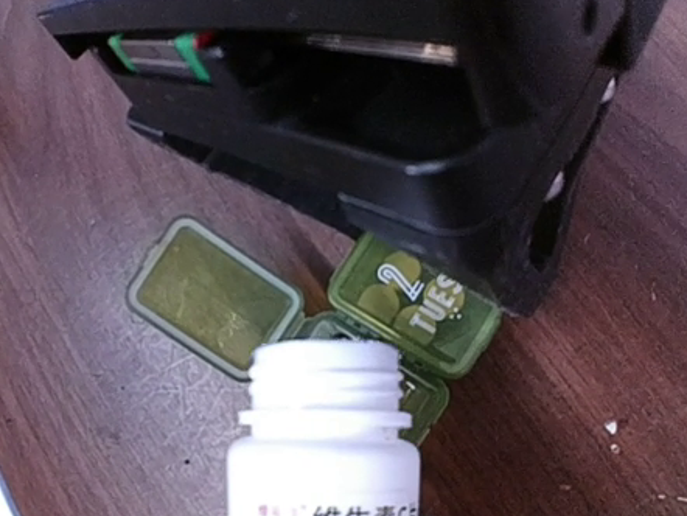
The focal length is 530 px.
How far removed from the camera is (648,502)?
0.121 m

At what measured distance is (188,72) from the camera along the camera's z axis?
0.191ft

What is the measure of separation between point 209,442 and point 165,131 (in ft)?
0.337

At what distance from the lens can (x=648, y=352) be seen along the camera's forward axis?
0.132m

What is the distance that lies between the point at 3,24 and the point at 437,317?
0.274 m

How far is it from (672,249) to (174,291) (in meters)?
0.141

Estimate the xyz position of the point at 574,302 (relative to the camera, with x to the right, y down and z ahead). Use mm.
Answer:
(66, 12, 140)

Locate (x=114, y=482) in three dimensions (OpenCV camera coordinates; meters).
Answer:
(-0.075, 0.074, 0.152)

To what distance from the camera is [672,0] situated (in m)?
0.158

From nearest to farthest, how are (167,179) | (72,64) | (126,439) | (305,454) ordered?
(305,454)
(126,439)
(167,179)
(72,64)

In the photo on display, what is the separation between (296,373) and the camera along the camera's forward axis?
8.1 centimetres

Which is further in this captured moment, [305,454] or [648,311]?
[648,311]

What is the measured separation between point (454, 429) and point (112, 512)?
11.3 cm

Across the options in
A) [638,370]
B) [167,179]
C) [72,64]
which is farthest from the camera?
[72,64]

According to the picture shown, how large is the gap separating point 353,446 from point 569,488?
87 millimetres

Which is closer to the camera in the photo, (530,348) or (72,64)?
(530,348)

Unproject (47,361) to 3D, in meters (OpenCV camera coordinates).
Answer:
(-0.107, 0.037, 0.168)

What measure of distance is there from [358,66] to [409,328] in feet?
0.254

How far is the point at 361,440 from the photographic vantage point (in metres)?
0.078

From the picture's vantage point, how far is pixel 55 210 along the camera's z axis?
18.4 cm

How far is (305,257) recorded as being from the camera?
15.9 centimetres

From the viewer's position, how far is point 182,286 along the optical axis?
0.413ft

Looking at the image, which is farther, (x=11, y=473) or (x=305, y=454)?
(x=11, y=473)
